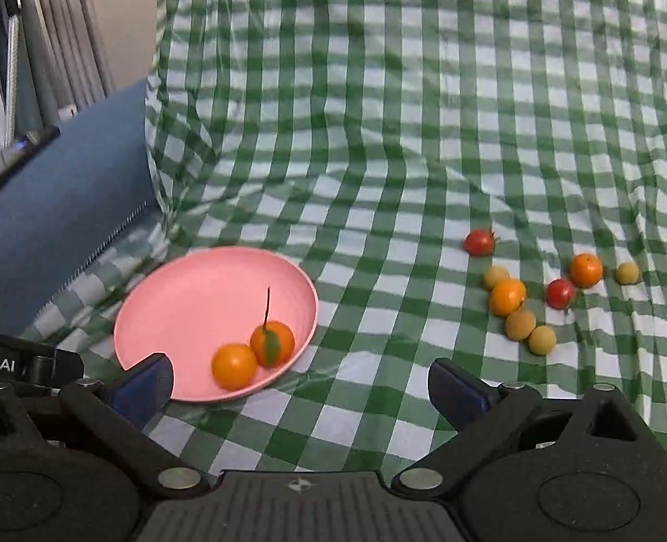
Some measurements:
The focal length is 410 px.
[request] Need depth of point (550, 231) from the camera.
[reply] approx. 46.6 centimetres
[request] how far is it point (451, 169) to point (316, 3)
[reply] approx. 36.1 centimetres
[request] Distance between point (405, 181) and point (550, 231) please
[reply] approx. 21.2 centimetres
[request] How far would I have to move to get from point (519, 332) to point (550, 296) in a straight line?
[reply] approx. 6.9 centimetres
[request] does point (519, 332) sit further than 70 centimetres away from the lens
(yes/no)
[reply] no
